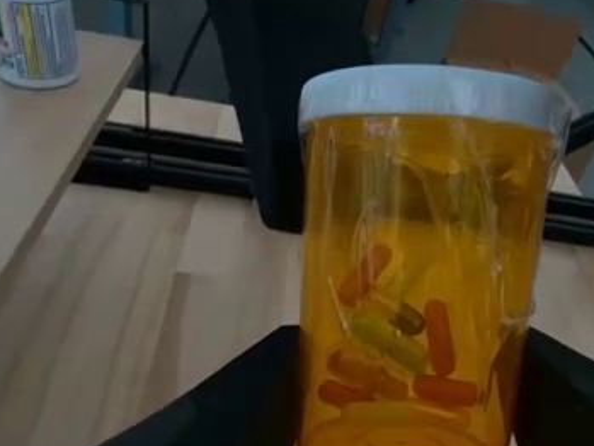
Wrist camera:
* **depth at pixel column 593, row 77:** 3.43 m.
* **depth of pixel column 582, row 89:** 3.23 m.
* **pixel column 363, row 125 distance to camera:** 0.08 m.
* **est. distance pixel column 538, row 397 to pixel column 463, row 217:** 0.03 m.
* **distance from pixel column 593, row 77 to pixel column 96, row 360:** 3.81 m.
